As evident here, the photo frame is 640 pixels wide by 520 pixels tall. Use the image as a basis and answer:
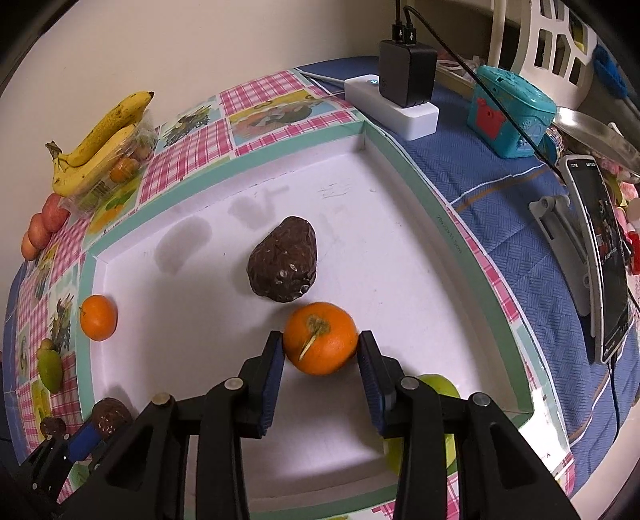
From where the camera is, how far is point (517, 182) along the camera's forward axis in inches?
6.43

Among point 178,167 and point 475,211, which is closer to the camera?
point 475,211

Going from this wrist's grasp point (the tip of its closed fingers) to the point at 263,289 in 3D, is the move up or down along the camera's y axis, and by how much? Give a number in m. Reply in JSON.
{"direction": "up", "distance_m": 0.029}

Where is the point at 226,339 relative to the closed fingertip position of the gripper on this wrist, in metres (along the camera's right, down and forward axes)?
(-0.058, 0.003, 0.012)

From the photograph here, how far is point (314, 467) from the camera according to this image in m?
0.105

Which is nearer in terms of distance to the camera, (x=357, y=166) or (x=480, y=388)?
(x=480, y=388)

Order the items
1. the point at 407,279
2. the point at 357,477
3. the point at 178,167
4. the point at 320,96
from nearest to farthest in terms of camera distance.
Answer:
the point at 357,477
the point at 407,279
the point at 178,167
the point at 320,96

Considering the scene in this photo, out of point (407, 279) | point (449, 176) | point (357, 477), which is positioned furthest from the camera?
point (449, 176)

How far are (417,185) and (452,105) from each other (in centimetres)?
21.8

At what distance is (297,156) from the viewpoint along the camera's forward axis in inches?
7.14

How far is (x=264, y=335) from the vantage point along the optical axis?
0.139 m

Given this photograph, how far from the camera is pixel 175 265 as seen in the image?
0.556 ft

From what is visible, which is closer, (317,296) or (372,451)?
(372,451)

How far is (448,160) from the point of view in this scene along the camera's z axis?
180mm

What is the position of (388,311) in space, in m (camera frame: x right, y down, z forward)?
(0.040, 0.021, 0.135)

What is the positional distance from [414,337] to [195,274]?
0.152 metres

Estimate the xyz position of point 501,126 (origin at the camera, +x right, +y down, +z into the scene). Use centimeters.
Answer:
(18.1, -14.7, 15.8)

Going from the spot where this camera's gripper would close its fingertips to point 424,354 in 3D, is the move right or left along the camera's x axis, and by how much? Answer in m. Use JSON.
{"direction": "right", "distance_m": 0.057}

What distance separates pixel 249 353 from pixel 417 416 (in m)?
0.103

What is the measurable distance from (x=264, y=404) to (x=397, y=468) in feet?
0.230

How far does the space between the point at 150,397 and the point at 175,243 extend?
124 mm

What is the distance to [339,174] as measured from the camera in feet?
0.597

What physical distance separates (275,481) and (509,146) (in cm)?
33.6

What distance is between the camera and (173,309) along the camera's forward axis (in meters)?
0.154

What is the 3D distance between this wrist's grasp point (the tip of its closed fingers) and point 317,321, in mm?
26

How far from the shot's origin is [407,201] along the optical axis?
0.517ft

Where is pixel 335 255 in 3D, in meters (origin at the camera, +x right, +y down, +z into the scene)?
(0.010, -0.012, 0.154)
